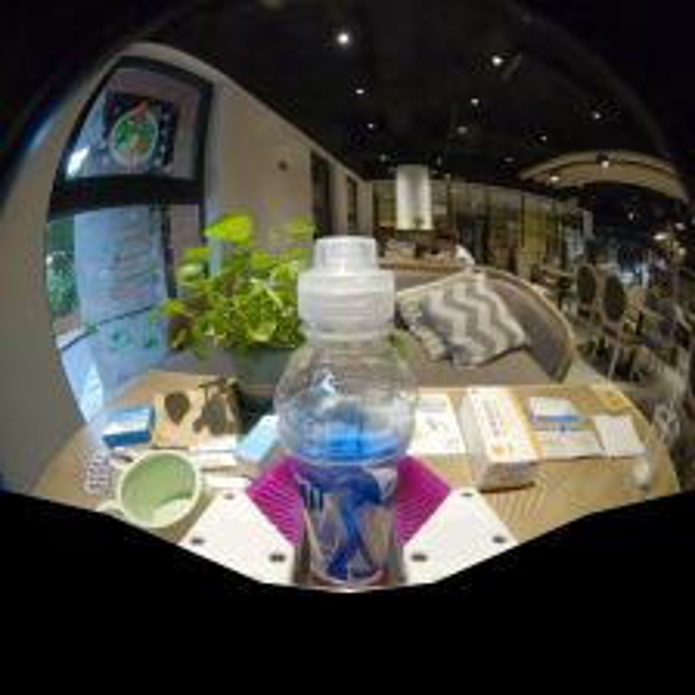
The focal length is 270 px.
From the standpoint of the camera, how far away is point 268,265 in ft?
1.075

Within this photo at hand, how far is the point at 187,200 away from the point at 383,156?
423.9 cm

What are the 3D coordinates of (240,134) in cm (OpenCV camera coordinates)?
(-83.6, -162.2, 145.8)

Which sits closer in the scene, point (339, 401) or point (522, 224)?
point (339, 401)

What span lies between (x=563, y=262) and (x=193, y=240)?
6.990m

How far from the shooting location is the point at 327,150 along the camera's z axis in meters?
3.451

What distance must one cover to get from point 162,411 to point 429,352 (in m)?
0.987

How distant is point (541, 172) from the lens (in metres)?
3.538

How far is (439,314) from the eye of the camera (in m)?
1.101

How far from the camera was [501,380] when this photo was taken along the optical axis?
0.880 m

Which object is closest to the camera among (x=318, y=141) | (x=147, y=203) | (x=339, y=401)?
(x=339, y=401)

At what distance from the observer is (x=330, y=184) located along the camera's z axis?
3960 mm

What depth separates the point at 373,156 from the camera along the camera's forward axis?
4.187m

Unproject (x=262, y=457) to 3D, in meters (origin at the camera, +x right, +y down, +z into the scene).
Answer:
(-0.097, 0.125, 0.275)

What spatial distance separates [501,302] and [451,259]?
67.09 inches

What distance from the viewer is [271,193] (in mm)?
2143

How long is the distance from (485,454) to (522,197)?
6.820m

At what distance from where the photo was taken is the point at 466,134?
3.121m

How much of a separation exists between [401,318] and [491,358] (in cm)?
48.2

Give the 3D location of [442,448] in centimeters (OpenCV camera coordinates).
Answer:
(12.3, 13.6, 32.8)

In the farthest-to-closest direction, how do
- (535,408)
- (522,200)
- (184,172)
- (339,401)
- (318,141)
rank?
(522,200), (318,141), (184,172), (535,408), (339,401)

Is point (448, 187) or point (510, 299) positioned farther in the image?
point (448, 187)

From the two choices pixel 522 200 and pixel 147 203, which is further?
pixel 522 200
